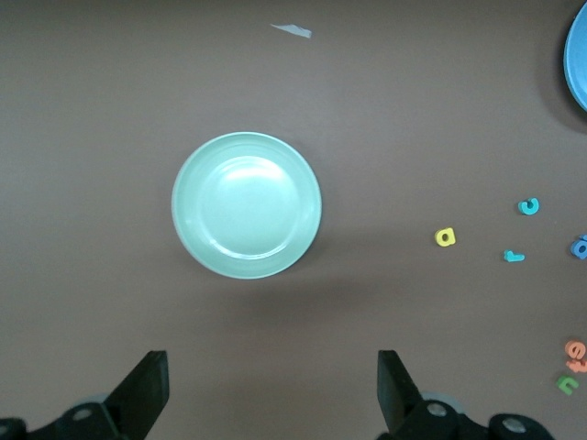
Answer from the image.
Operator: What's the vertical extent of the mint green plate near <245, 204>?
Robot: 23 mm
